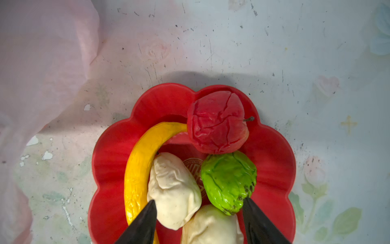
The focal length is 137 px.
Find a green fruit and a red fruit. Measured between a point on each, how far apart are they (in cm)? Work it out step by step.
Green fruit: pixel (229, 181), depth ~ 15.1 cm
Red fruit: pixel (217, 122), depth ~ 13.8 cm
Offset across the image ~ 6.2 cm
Depth offset = 15.1 - 13.8 = 1.3 cm
Straight-line distance = sqrt(offset across the image**2 + depth offset**2) = sqrt(6.2**2 + 1.3**2) = 6.3 cm
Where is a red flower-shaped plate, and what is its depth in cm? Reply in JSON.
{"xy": [274, 169], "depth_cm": 18.2}
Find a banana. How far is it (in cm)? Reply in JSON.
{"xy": [139, 169], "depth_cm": 16.2}
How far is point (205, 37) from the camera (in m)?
0.229
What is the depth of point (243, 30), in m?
0.230
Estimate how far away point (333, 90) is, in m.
0.224
